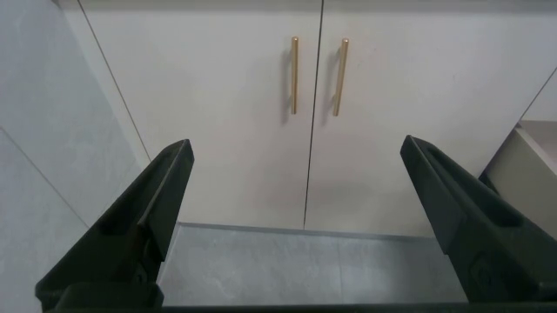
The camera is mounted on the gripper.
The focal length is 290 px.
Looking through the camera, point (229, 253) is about 91.5 centimetres away.
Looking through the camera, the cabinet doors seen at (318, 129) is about 58.1 centimetres away.
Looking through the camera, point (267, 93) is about 53.0 centimetres away.
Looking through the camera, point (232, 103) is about 55.1 centimetres away.
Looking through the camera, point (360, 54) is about 45.8 centimetres away.
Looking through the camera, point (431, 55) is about 44.6 centimetres away.
